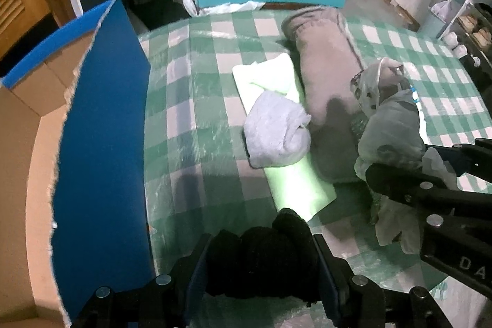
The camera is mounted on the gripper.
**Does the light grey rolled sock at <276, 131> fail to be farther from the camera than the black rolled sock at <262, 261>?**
No

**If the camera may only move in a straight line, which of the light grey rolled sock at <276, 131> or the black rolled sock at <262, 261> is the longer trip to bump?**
The light grey rolled sock

